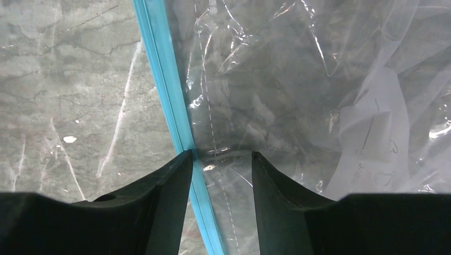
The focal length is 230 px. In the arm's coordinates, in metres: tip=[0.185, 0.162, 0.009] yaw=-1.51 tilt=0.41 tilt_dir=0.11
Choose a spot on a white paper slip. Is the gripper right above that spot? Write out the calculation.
White paper slip: pixel (372, 133)
Spot straight below the gripper: (221, 152)
Offset right in the picture ≈ 0.097 m
Offset up in the picture ≈ 0.014 m
Picture right, in the arm's axes = (cos(yaw), sin(yaw)) = (cos(-1.51), sin(-1.51)) = (0.061, -0.998)
Picture up, in the arm's axes = (-sin(yaw), cos(yaw)) = (0.998, 0.061)
Move = offset right × picture right + offset up × picture up = 0.097 × (0.061, -0.998) + 0.014 × (0.998, 0.061) = (0.020, -0.096) m
Target = tip + move = (0.185, 0.162) + (0.020, -0.096) = (0.205, 0.066) m
Distance to move = √(0.020² + (-0.096)²) = 0.098 m
Lined up (within 0.02 m)? 0.098 ≥ 0.02, so no
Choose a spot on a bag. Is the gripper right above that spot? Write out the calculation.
Bag: pixel (319, 79)
Spot straight below the gripper: (221, 152)
Offset right in the picture ≈ 0.057 m
Offset up in the picture ≈ 0.049 m
Picture right, in the arm's axes = (cos(yaw), sin(yaw)) = (cos(-1.51), sin(-1.51)) = (0.061, -0.998)
Picture up, in the arm's axes = (-sin(yaw), cos(yaw)) = (0.998, 0.061)
Move = offset right × picture right + offset up × picture up = 0.057 × (0.061, -0.998) + 0.049 × (0.998, 0.061) = (0.052, -0.054) m
Target = tip + move = (0.185, 0.162) + (0.052, -0.054) = (0.237, 0.108) m
Distance to move = √(0.052² + (-0.054)²) = 0.075 m
Lined up (within 0.02 m)? 0.075 ≥ 0.02, so no
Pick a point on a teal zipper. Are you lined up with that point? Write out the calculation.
Teal zipper: pixel (166, 79)
Spot straight below the gripper: (221, 152)
Offset right in the picture ≈ -0.030 m
Offset up in the picture ≈ 0.049 m
Picture right, in the arm's axes = (cos(yaw), sin(yaw)) = (cos(-1.51), sin(-1.51)) = (0.061, -0.998)
Picture up, in the arm's axes = (-sin(yaw), cos(yaw)) = (0.998, 0.061)
Move = offset right × picture right + offset up × picture up = -0.030 × (0.061, -0.998) + 0.049 × (0.998, 0.061) = (0.047, 0.033) m
Target = tip + move = (0.185, 0.162) + (0.047, 0.033) = (0.232, 0.195) m
Distance to move = √(0.047² + 0.033²) = 0.057 m
Lined up (within 0.02 m)? 0.057 ≥ 0.02, so no
